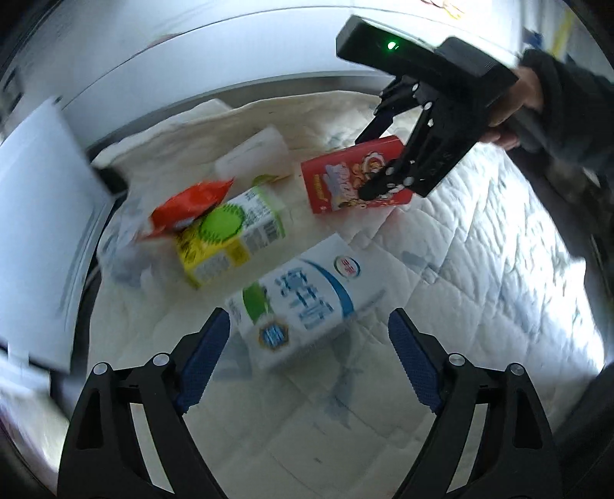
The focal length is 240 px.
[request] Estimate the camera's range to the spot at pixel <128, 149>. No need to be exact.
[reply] about 9 inches
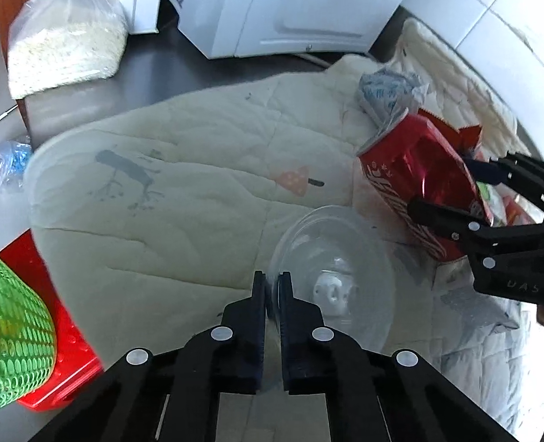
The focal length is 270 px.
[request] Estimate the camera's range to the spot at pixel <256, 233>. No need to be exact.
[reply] about 6 inches
